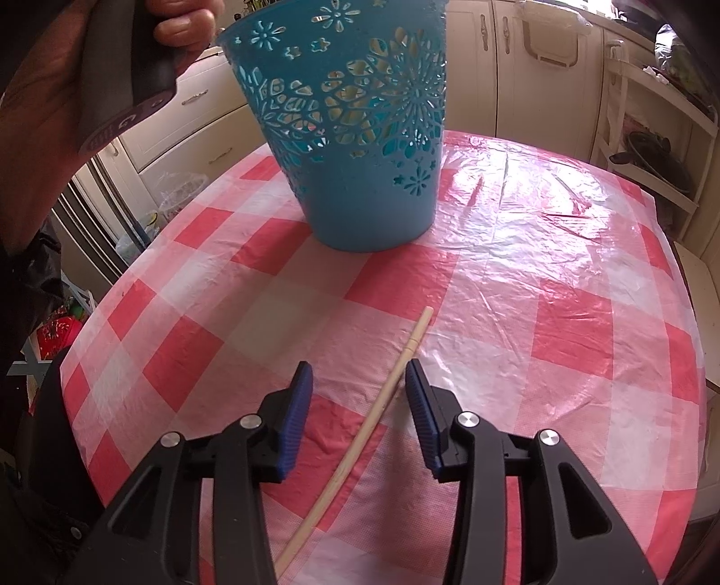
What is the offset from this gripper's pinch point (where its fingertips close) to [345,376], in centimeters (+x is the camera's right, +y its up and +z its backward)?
(-0.8, -0.1, -0.4)

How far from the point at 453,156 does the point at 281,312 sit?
0.764ft

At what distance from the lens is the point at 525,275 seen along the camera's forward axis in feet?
0.49

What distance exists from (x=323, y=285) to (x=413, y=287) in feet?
0.18

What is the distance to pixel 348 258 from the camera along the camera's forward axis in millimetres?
184

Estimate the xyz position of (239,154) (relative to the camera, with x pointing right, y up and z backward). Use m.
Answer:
(-0.604, 0.732, -1.146)

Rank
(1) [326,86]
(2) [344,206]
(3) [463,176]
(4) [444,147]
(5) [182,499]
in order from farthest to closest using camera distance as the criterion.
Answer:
(4) [444,147]
(3) [463,176]
(2) [344,206]
(1) [326,86]
(5) [182,499]

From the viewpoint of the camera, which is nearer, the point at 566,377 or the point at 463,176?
the point at 566,377

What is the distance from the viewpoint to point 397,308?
0.15m

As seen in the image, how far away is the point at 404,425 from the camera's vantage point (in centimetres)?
11.3

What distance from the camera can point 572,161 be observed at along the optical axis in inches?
8.67

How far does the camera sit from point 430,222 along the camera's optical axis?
187 millimetres

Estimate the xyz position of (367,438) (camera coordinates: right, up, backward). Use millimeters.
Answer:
(3, -61, -112)

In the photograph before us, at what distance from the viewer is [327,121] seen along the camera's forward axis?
0.11 meters

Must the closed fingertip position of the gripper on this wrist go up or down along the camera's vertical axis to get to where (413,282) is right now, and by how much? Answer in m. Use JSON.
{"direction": "up", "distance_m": 0.048}

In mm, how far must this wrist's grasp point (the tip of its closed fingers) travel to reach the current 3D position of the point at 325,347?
28

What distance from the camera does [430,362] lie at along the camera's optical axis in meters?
0.13

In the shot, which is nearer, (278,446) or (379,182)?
(278,446)

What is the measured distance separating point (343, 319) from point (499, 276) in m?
0.10

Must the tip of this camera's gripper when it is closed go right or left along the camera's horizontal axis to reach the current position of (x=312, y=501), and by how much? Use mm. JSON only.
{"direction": "left", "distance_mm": 22}

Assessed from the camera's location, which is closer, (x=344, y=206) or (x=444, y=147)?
(x=344, y=206)

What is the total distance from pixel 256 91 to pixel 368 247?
0.392ft

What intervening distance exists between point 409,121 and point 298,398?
0.13m

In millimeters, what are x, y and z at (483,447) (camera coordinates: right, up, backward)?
(33, -40, -62)

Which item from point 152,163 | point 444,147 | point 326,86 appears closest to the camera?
point 326,86

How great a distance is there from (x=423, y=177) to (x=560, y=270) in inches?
4.26

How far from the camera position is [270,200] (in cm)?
25.1
